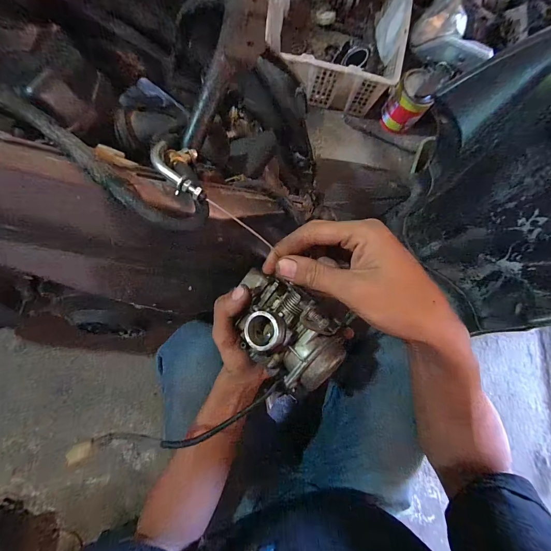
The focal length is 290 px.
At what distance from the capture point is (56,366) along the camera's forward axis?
72.6 centimetres

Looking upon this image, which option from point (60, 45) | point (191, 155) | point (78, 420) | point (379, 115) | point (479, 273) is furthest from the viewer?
point (379, 115)

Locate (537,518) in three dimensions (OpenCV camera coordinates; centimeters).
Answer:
(24.5, 22.7, 27.1)

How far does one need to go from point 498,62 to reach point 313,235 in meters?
0.523

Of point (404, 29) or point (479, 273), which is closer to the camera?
point (479, 273)

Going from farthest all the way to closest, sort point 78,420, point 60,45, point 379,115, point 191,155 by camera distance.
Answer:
point 379,115 → point 78,420 → point 60,45 → point 191,155

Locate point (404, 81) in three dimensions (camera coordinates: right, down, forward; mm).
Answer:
(345, -519, 777)

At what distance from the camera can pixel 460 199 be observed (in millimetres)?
476

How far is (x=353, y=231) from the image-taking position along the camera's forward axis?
22.1 cm

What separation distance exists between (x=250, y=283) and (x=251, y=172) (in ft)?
0.477

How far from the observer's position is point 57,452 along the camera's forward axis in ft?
2.270

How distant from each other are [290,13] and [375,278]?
110.1 cm

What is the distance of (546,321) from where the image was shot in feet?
1.125

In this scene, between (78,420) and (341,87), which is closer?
(78,420)

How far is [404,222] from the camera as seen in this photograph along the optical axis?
589mm

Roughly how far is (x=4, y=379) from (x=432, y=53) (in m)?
1.390

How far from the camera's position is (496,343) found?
824mm

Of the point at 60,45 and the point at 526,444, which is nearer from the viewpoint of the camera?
the point at 60,45

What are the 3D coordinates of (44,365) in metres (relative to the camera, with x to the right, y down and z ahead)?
(-0.578, 0.225, 0.727)

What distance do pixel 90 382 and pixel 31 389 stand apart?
0.158m

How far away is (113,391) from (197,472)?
1.546 ft

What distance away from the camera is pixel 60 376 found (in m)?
0.724

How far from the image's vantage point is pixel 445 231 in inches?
19.68
